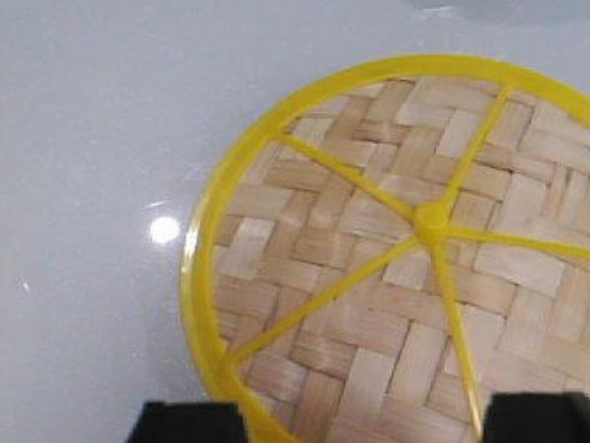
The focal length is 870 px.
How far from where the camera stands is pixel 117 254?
0.417m

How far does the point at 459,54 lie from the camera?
454 mm

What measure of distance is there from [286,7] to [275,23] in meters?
0.012

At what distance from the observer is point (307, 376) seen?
0.349 metres

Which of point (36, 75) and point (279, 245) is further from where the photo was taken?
point (36, 75)

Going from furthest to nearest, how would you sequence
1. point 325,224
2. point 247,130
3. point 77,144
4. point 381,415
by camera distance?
point 77,144 > point 247,130 > point 325,224 > point 381,415

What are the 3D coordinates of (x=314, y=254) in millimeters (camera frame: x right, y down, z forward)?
(8, 14, 370)

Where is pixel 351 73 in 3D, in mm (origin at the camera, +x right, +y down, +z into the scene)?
(28, -73, 431)

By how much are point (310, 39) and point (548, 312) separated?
0.205 metres

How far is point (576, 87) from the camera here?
0.435 meters

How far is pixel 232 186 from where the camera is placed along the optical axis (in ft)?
1.323

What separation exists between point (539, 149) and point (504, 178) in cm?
2.5

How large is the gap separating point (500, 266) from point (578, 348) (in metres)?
0.044

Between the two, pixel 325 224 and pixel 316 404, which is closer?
pixel 316 404

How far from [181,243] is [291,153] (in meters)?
0.068

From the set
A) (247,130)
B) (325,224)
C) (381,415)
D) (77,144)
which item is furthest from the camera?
(77,144)

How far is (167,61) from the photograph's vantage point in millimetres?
472

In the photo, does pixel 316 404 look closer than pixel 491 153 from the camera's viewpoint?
Yes

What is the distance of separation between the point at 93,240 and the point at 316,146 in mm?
116

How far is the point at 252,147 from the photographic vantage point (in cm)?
41.3

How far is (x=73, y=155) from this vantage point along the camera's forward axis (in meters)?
0.448

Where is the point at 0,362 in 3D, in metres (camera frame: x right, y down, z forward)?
(-0.129, 0.062, 0.395)

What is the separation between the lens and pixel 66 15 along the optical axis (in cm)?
49.5
